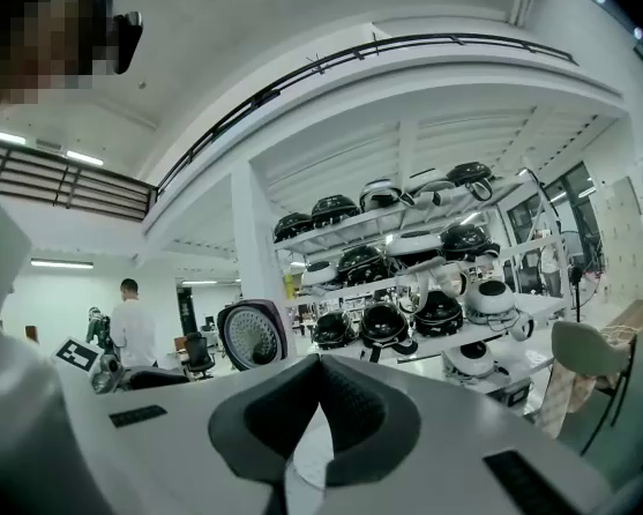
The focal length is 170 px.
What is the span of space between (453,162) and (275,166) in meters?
2.64

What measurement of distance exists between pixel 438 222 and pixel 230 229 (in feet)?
10.54

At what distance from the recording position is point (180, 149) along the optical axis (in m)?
3.10

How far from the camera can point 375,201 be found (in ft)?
3.38

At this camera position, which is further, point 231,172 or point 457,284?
point 231,172

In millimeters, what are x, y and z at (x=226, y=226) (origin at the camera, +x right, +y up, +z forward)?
(-1707, 570, 2922)

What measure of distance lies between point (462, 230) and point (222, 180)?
1997 mm

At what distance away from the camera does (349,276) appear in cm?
105.3

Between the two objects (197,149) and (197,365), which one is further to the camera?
(197,365)

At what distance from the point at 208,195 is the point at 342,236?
147.9 cm

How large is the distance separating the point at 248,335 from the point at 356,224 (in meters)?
0.89

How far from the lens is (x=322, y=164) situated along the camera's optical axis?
202.1 centimetres

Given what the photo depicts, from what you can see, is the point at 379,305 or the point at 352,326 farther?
the point at 352,326

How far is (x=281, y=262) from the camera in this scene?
55.67 inches

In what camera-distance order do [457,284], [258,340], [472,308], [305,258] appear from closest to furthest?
1. [258,340]
2. [457,284]
3. [472,308]
4. [305,258]

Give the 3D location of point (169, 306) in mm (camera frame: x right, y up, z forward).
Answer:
(-3722, -1144, 3347)

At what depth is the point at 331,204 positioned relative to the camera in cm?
110.5

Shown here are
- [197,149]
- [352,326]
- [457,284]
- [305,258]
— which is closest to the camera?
[457,284]

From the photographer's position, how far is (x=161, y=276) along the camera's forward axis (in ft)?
11.02

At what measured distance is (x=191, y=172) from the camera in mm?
1574

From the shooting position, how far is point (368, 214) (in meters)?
1.06

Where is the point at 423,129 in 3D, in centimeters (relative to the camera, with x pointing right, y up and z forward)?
(114.1, 145.9, 159.0)

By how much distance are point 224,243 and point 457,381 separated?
427.5 centimetres
